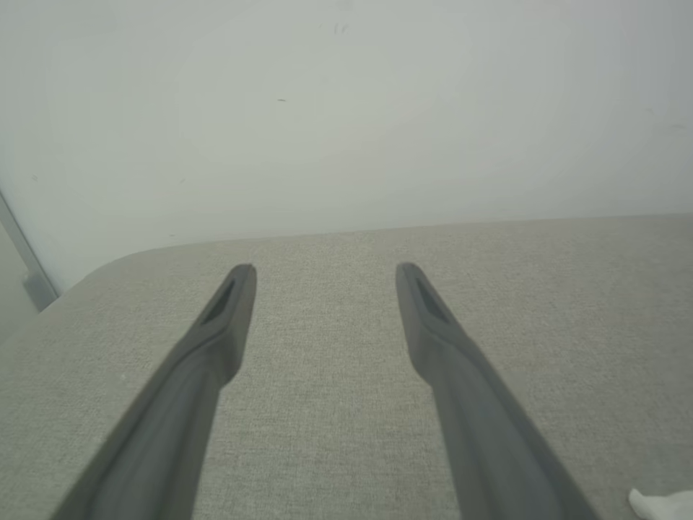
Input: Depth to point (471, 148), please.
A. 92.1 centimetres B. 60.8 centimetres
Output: B. 60.8 centimetres
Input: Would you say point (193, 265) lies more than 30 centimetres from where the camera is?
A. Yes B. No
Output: A. Yes
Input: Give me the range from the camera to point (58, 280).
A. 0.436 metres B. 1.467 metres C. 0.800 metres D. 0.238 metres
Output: C. 0.800 metres
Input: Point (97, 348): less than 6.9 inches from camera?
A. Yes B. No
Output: B. No
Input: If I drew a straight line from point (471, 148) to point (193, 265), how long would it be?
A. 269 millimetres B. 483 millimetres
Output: B. 483 millimetres
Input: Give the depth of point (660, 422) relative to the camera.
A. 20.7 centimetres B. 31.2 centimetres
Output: A. 20.7 centimetres
